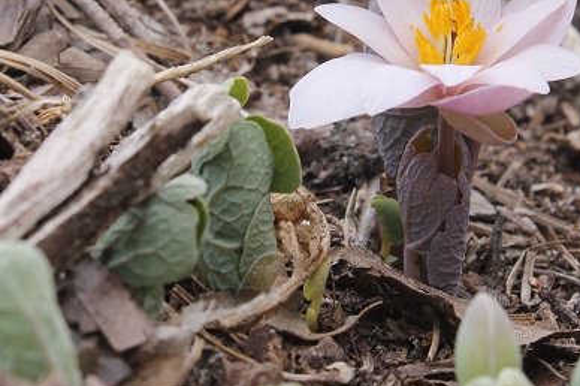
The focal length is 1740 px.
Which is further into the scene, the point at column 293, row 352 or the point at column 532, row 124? The point at column 532, row 124
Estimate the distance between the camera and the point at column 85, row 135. 17.4 centimeters
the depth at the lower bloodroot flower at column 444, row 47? 18.7 centimeters
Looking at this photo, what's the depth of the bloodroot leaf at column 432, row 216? 19.4 centimeters
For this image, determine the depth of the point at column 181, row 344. 17.7 centimeters
